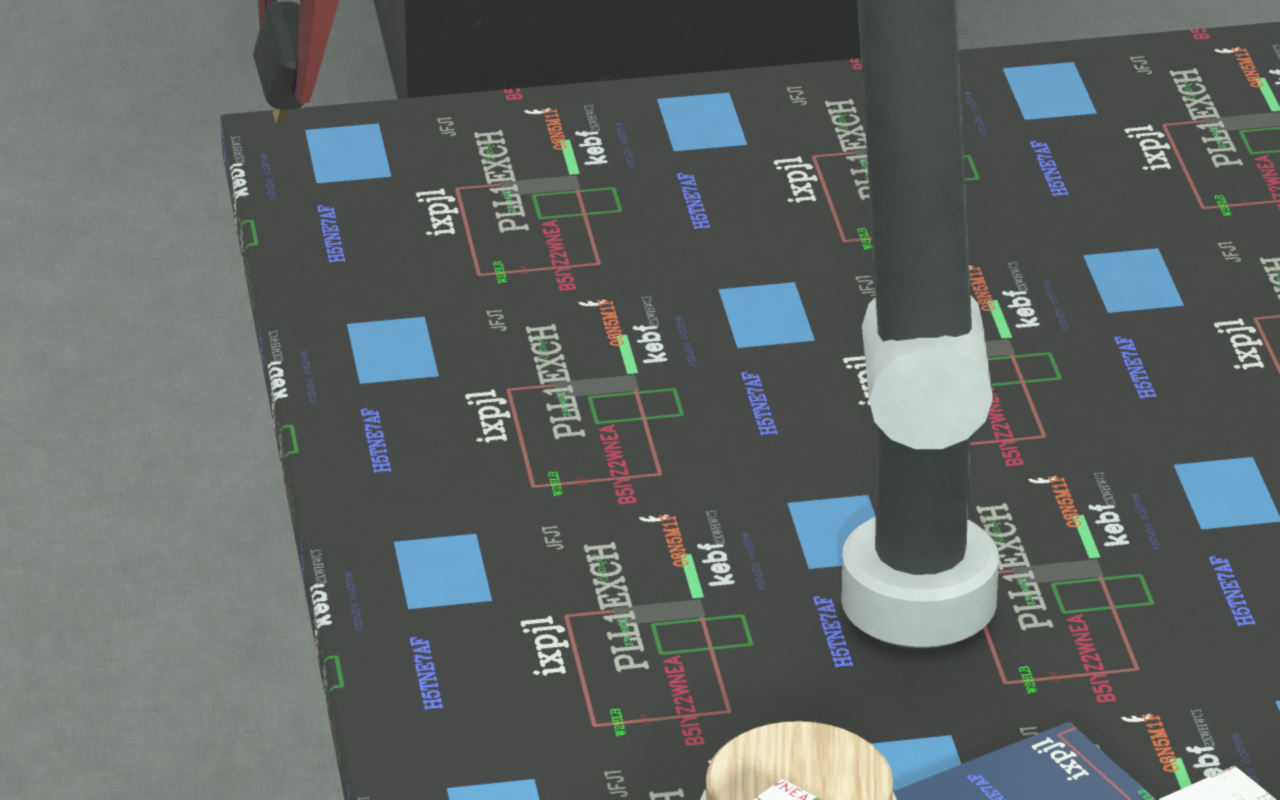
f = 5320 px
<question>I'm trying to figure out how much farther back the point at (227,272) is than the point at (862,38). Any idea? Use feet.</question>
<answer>7.0</answer>
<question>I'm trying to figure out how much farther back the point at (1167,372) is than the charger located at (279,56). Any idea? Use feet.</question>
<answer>1.2</answer>
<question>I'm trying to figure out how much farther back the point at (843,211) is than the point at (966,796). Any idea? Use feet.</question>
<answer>1.7</answer>
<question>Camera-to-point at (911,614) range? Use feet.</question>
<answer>8.3</answer>
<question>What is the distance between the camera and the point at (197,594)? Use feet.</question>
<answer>13.6</answer>
